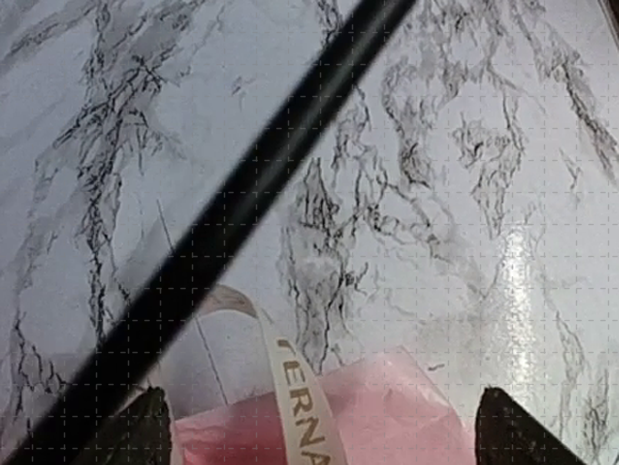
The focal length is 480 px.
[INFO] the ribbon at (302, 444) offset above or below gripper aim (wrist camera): down by 37 millimetres
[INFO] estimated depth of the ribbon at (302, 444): 124 millimetres
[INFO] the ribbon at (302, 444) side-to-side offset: left by 5 millimetres
